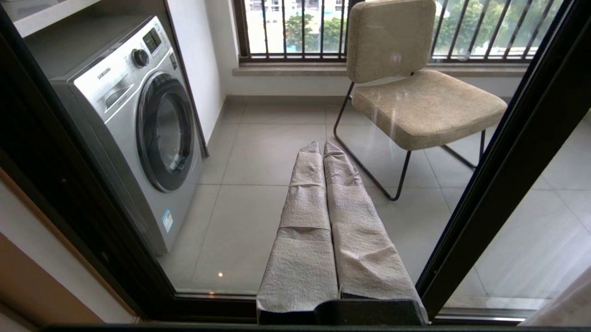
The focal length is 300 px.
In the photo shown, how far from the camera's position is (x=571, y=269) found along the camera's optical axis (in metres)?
1.179

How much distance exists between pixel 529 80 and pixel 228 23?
1625 millimetres

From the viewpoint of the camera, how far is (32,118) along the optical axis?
0.544 metres

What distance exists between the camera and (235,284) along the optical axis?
1159 millimetres

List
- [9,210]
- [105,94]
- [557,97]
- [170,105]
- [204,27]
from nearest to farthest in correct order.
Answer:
[557,97] < [9,210] < [105,94] < [170,105] < [204,27]

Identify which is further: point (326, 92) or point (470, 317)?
point (326, 92)

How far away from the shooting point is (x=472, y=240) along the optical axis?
0.654 meters

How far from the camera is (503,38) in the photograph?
1.788m

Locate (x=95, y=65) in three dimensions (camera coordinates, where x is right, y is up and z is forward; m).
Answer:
(-0.547, 0.293, 0.801)

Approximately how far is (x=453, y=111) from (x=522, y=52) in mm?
1000

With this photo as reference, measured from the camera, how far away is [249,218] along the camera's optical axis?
1374 millimetres

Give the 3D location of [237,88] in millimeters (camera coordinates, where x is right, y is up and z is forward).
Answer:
(-399, 562, 1968)

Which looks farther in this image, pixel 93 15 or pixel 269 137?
pixel 269 137

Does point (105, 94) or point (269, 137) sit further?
point (269, 137)

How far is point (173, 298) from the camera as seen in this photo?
1.033 meters

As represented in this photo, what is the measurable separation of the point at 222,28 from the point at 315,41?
556mm

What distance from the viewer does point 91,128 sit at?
2.593 feet

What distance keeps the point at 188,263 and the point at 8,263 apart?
64.8cm

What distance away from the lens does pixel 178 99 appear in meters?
1.208

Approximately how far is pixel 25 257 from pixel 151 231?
0.471 meters

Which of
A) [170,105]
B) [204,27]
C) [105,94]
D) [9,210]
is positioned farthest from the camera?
[204,27]

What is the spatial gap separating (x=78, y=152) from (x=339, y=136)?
4.415 ft

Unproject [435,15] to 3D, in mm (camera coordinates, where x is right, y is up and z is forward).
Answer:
(674, 785, 1475)
